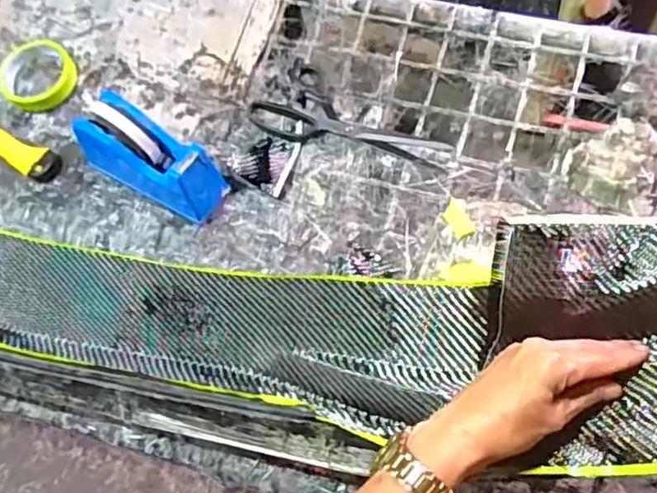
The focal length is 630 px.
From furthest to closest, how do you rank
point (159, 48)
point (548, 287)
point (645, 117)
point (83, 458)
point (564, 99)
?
point (83, 458)
point (159, 48)
point (564, 99)
point (645, 117)
point (548, 287)

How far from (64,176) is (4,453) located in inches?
37.68

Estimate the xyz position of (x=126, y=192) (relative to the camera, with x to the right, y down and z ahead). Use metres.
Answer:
(-0.232, -0.059, 0.772)

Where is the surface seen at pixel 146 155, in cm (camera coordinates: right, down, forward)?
(-19.2, -9.4, 70.9)

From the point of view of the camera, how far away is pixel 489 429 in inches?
15.73

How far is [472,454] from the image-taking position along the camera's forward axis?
396mm

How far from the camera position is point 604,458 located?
0.428 meters

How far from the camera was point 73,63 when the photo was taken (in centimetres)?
84.2

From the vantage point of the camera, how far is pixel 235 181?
0.758 meters

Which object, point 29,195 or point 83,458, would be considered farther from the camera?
point 83,458

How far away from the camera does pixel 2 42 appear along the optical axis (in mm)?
878

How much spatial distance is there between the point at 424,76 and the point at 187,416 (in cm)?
48.1

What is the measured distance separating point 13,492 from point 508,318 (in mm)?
1379

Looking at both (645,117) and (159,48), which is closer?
(645,117)

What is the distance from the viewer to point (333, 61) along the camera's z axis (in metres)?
0.802

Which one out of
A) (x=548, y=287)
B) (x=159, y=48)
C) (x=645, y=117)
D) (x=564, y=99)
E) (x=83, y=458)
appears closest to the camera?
(x=548, y=287)

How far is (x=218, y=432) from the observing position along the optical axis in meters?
0.555

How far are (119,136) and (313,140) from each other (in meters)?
0.212

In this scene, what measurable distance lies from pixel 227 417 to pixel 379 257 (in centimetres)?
24.8

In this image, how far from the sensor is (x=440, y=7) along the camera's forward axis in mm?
799

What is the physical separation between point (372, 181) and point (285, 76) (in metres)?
0.185

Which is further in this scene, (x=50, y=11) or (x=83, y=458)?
(x=83, y=458)

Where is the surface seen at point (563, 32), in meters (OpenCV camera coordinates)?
(0.287, -0.256, 0.763)
